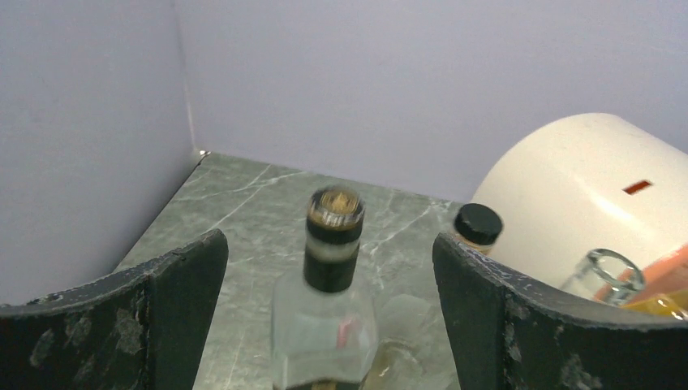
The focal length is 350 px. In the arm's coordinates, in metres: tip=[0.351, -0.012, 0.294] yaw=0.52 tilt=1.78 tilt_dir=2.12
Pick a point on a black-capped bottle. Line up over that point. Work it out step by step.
Black-capped bottle: pixel (323, 336)
Where the gripper would land: (311, 344)
Error right in the image ~ 0.007 m
Error up in the image ~ 0.004 m
Image right, in the arm's axes = (cos(yaw), sin(yaw)) = (cos(0.52), sin(0.52)) = (0.868, 0.497)
Image up, in the arm's axes = (-sin(yaw), cos(yaw)) = (-0.497, 0.868)
Move = error right * image right + error up * image up = 0.007 * (0.868, 0.497) + 0.004 * (-0.497, 0.868) = (0.004, 0.007) m
New position = tip + move = (0.351, -0.012) + (0.004, 0.007) = (0.355, -0.005) m
Distance to move = sqrt(0.004**2 + 0.007**2) = 0.008 m
Already lined up (within 0.02 m)? 0.008 < 0.02, so yes
